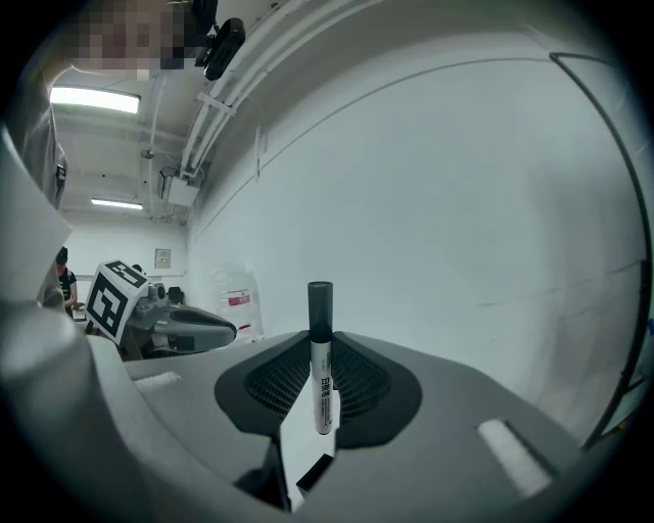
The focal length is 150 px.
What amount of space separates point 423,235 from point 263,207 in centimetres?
100.5

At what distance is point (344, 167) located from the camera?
65.3 centimetres

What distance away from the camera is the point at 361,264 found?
0.61 metres

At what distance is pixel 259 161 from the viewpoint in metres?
1.12

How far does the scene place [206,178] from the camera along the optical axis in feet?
7.31

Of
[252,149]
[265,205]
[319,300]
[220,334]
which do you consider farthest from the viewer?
[252,149]

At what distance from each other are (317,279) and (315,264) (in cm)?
7.5

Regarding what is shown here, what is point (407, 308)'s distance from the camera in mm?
499

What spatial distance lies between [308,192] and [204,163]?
8.988 ft

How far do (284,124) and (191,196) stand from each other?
2404mm

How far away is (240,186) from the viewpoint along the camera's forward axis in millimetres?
1303

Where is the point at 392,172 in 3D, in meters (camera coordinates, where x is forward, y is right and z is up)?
(0.527, 0.257, 0.335)

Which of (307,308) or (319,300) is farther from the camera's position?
(307,308)

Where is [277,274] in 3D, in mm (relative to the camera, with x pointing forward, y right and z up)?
(917, -302, -98)

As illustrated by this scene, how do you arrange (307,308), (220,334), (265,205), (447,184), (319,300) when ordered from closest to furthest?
(319,300), (220,334), (447,184), (307,308), (265,205)

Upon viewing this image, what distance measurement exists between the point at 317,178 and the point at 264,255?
1.991ft

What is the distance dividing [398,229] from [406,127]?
0.44 m

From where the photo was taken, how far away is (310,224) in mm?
767

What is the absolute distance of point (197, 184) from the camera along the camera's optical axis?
6.539 feet

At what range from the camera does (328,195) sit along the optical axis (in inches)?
27.79

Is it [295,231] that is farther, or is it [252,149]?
[252,149]

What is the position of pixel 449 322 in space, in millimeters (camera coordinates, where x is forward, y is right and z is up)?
(411, 405, -212)

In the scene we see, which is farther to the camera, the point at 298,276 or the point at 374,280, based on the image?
the point at 298,276
